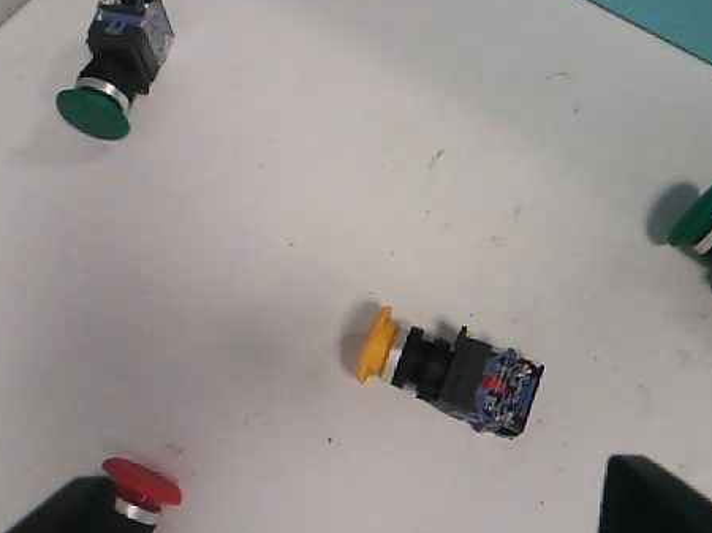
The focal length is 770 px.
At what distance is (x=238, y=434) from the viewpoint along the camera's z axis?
360 mm

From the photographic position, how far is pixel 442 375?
1.093ft

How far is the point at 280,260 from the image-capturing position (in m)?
0.387

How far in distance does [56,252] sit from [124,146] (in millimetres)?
65

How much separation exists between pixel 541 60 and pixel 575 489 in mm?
221

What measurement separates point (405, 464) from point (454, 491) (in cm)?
2.5

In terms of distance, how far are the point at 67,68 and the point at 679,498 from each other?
414mm

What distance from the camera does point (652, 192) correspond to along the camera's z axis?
38.5cm

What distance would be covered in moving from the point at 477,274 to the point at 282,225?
0.331 feet

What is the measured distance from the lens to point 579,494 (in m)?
0.341

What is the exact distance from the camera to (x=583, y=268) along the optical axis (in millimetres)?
374

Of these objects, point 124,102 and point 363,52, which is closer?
point 124,102

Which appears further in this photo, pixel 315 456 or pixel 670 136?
pixel 670 136

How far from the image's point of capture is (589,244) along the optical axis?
378 mm

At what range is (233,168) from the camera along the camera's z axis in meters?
0.406

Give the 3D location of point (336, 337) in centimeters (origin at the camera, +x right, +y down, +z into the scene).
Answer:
(-0.9, 3.4, 37.2)

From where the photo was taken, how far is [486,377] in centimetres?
33.1

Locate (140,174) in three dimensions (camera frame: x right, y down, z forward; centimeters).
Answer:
(-11.1, -4.7, 40.7)

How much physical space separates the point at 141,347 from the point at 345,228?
0.114 m

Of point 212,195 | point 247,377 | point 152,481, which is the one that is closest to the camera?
point 152,481

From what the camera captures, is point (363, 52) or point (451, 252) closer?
point (451, 252)

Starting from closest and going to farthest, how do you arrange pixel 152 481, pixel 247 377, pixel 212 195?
pixel 152 481
pixel 247 377
pixel 212 195

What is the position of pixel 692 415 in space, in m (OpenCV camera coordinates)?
(0.152, 0.067, 0.346)
